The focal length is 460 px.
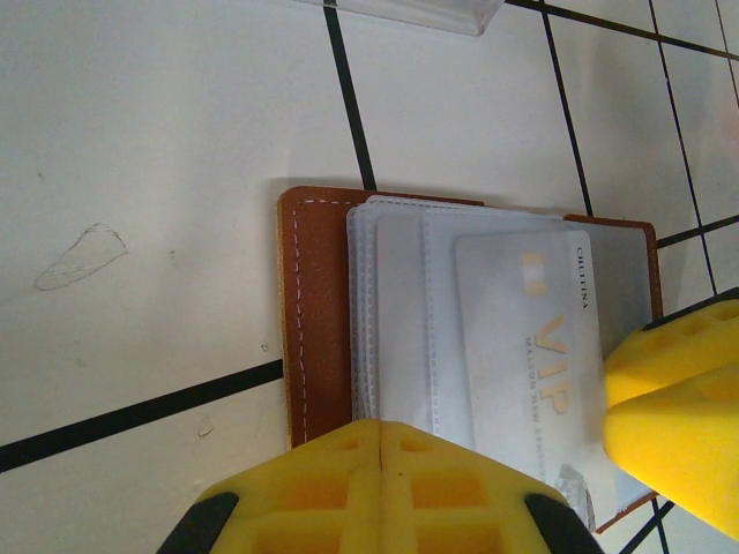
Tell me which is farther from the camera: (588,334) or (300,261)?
(588,334)

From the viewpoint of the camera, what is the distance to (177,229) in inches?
3.51

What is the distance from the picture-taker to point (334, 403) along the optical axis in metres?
0.099

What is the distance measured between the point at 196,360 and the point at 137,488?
24mm

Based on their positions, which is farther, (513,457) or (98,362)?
(513,457)

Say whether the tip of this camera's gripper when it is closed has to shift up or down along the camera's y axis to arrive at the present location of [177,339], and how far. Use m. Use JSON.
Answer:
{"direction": "up", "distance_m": 0.023}

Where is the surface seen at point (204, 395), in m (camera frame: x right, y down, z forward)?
(-0.032, 0.022, 0.088)

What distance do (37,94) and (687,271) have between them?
9.90 inches

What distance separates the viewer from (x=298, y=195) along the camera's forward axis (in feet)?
0.327

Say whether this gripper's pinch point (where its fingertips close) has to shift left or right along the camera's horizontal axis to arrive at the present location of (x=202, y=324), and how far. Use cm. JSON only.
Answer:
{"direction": "left", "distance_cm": 3.4}

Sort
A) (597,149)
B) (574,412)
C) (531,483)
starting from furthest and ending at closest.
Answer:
(597,149) > (574,412) > (531,483)

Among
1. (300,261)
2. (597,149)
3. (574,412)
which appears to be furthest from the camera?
(597,149)

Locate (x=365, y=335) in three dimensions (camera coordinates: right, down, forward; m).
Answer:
(0.000, 0.012, 0.097)

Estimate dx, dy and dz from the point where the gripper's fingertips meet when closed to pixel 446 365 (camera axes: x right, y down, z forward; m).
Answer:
(0.016, -0.015, 0.008)

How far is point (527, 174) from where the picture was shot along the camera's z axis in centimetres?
15.4

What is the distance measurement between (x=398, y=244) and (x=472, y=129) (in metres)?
0.062

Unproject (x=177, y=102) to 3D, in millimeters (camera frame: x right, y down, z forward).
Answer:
(-39, -36, 92)

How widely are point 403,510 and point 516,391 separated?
6.2 cm

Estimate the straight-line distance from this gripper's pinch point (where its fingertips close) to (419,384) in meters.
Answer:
0.016

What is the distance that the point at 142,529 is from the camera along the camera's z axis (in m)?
0.080

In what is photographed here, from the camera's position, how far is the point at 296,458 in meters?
0.075

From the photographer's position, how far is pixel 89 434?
0.253ft

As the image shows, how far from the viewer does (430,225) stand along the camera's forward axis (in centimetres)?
10.3

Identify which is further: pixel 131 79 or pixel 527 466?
pixel 527 466

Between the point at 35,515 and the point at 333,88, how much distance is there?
0.344ft

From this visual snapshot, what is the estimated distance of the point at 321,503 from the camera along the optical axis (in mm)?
73

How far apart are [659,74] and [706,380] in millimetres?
181
